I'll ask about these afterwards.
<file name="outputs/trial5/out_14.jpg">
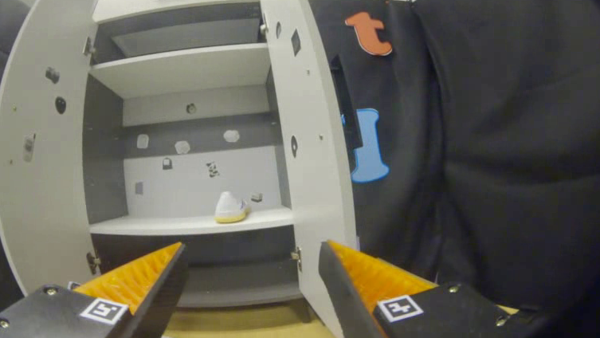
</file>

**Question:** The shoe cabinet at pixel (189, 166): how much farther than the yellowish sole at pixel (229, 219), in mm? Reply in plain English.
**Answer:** About 233 mm further away.

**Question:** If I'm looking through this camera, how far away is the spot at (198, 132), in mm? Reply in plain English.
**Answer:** The spot at (198, 132) sits about 754 mm away.

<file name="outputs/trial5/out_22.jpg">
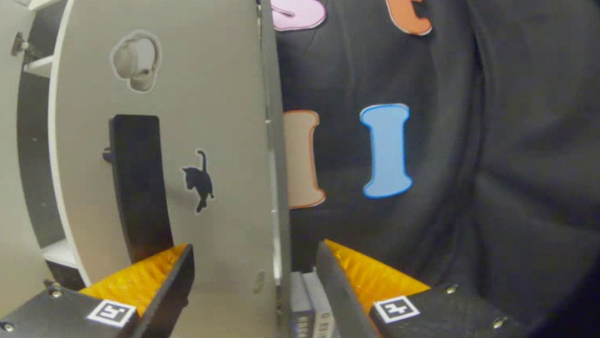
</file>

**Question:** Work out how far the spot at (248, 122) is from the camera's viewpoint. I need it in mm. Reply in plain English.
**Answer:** 273 mm from the camera.

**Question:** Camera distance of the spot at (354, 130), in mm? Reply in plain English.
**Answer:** Its depth is about 716 mm.

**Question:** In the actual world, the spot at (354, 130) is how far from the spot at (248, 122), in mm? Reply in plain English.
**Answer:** Roughly 497 mm.

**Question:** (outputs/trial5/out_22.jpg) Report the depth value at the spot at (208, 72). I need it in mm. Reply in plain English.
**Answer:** Approximately 204 mm.

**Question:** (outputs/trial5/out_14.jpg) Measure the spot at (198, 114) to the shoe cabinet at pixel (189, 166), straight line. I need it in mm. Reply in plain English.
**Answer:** My estimate is 194 mm.

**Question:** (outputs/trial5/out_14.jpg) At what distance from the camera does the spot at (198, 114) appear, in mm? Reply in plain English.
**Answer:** Depth: 756 mm.

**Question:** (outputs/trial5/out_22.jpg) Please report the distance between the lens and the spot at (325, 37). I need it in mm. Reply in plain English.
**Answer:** Looks like 672 mm.

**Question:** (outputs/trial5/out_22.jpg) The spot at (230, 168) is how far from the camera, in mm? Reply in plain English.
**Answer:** Around 242 mm.

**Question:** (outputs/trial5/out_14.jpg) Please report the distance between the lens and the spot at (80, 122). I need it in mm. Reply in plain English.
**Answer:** 410 mm.

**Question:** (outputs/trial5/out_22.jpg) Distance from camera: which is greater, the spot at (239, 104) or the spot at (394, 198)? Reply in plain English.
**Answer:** The spot at (394, 198), it's more distant.

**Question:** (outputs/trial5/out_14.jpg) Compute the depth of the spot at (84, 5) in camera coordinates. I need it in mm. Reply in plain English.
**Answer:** It's about 331 mm away.

